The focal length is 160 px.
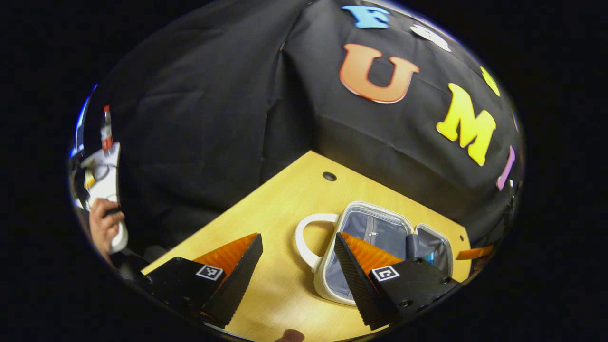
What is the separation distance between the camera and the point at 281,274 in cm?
18.4

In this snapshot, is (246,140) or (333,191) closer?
(333,191)

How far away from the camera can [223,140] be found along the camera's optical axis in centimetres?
51.5

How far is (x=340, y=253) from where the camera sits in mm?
118

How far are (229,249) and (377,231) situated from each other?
0.972 feet

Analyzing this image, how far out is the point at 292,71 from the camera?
471 mm

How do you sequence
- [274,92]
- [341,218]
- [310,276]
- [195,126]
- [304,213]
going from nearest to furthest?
[310,276] → [341,218] → [304,213] → [195,126] → [274,92]

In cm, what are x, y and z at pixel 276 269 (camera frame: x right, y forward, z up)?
(-4.3, 19.1, -17.5)

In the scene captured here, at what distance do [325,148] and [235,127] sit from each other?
0.372m

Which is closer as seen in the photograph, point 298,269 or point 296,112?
point 298,269

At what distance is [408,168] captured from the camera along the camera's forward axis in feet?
1.585

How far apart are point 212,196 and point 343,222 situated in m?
0.606

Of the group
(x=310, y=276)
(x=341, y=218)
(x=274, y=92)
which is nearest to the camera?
(x=310, y=276)

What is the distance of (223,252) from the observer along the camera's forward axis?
92mm

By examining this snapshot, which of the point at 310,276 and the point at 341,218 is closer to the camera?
the point at 310,276

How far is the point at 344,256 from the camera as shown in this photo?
0.106 meters

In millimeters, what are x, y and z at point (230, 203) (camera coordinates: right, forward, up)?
(-363, 675, -172)

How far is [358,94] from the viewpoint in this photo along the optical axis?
1.490ft

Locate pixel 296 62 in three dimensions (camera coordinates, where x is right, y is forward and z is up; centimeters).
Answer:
(-2.7, 44.5, 49.3)

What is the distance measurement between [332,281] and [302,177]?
13.34 inches

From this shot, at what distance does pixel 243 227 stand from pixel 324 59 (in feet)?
2.200

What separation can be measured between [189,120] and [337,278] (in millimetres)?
636

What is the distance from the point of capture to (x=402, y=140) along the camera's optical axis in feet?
1.497
